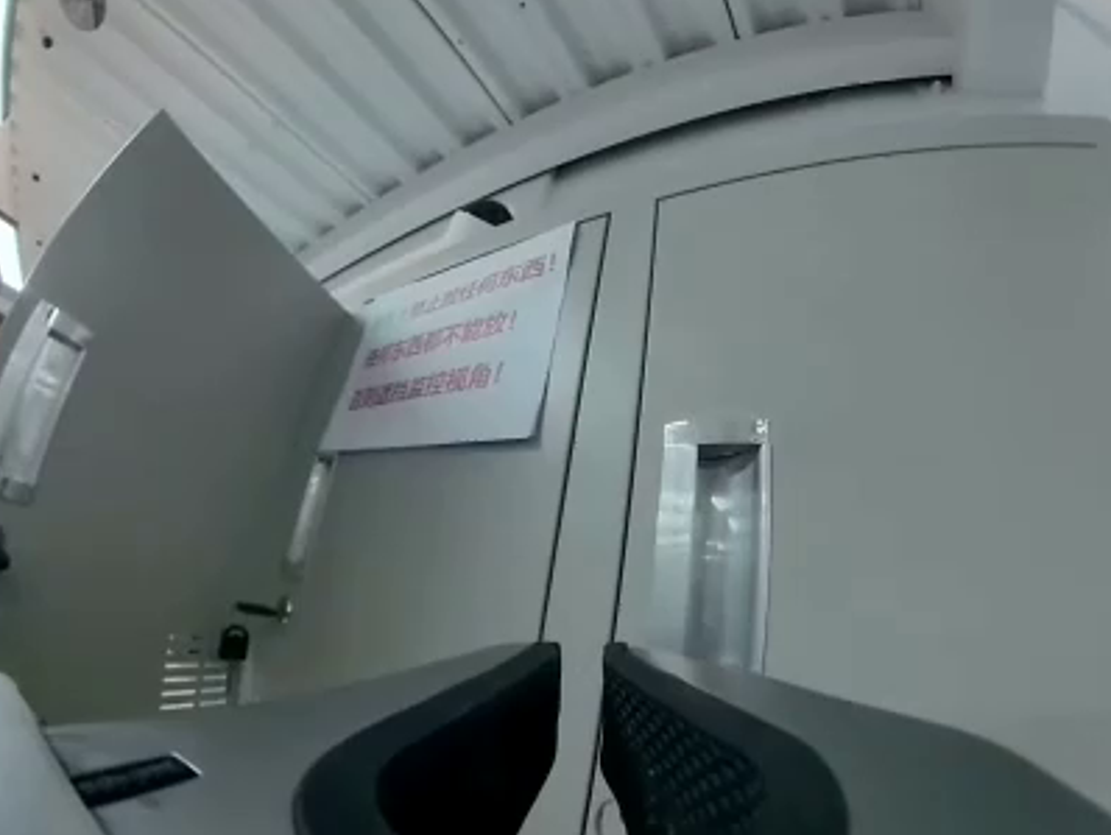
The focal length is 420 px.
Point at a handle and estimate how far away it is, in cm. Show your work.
Pixel: (710, 543)
Endpoints: (657, 539), (769, 546)
Apparent size = sqrt((769 - 657)^2 + (546 - 539)^2) = 112 px
Real size: about 4.0 cm
Depth = focal length * real size / apparent size = 420 * 4.0 / 112 = 15.0 cm
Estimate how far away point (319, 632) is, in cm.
23.0
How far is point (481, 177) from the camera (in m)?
1.157
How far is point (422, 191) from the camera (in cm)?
126.9
